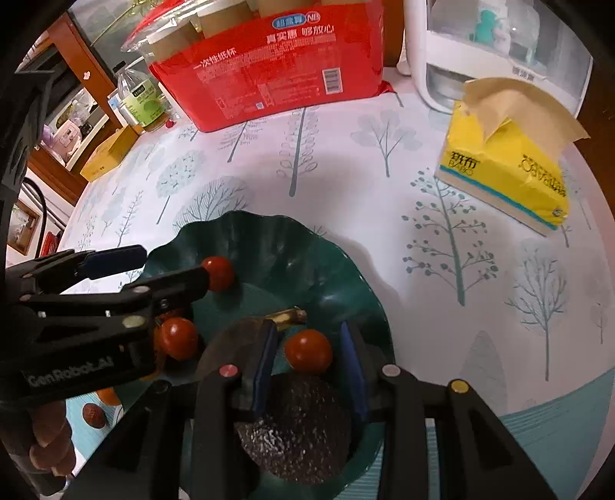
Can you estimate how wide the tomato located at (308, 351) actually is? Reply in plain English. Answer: 1.0 inches or so.
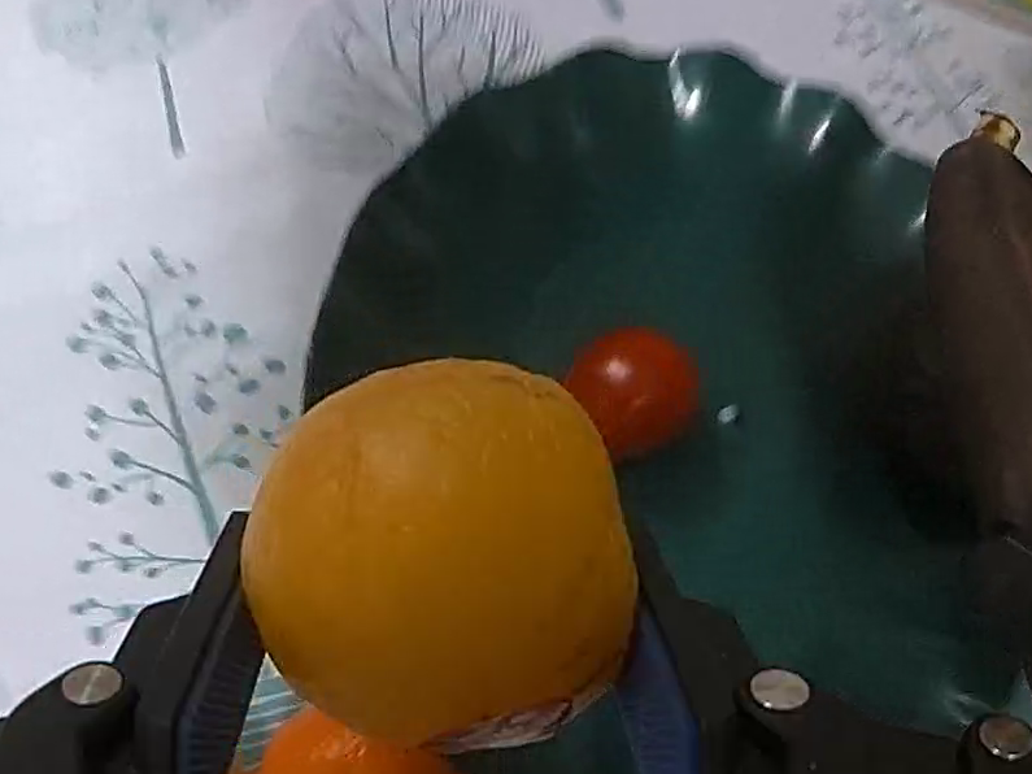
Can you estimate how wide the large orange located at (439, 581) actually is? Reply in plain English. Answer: 1.8 inches or so.
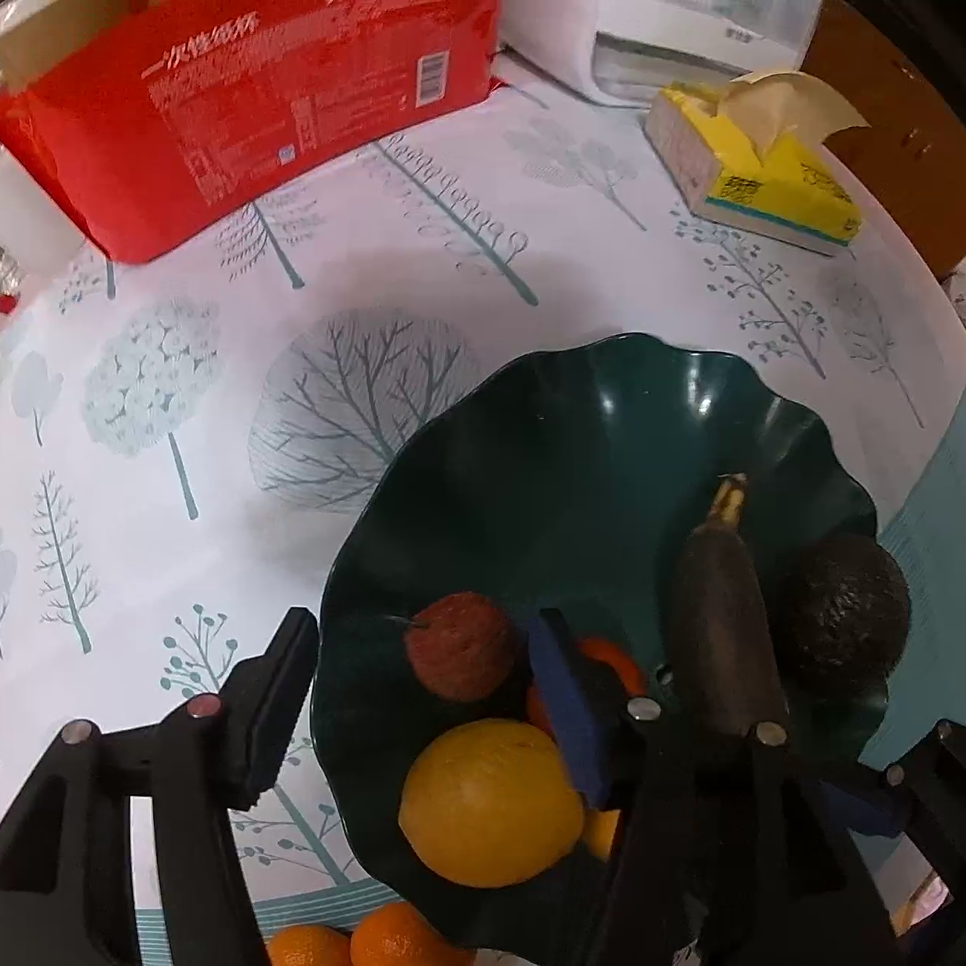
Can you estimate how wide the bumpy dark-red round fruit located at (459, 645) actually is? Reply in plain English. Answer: 1.3 inches or so.
